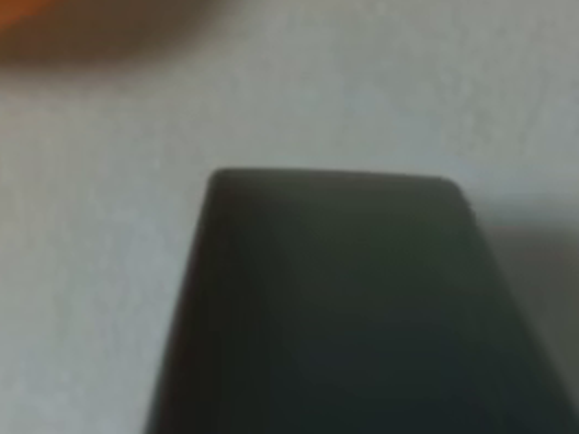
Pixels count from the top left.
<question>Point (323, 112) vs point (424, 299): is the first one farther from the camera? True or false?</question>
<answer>True</answer>
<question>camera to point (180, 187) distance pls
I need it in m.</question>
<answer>0.222</answer>
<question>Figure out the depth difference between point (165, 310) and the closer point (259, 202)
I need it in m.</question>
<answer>0.069</answer>
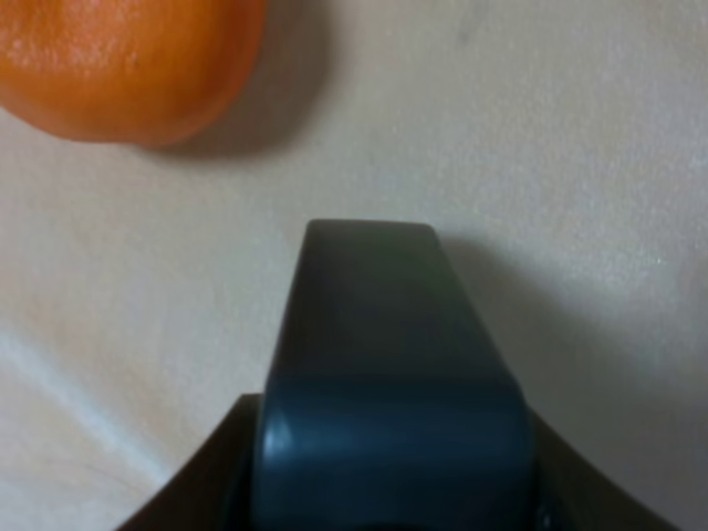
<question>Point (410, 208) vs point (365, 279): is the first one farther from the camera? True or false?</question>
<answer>True</answer>
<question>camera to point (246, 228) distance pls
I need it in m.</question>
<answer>0.206</answer>
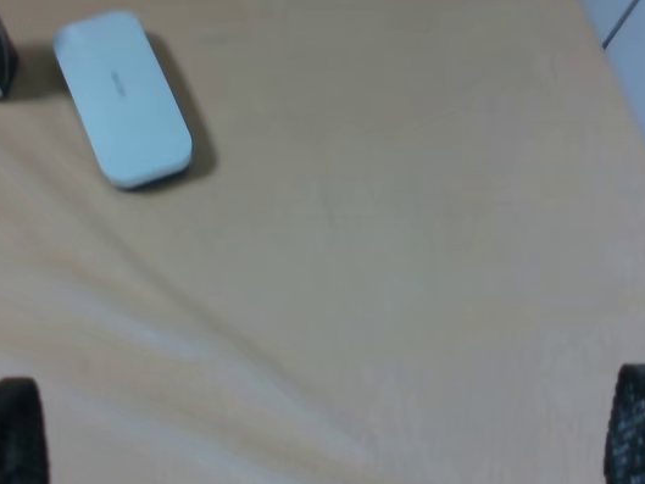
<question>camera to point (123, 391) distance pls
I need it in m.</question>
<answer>0.441</answer>
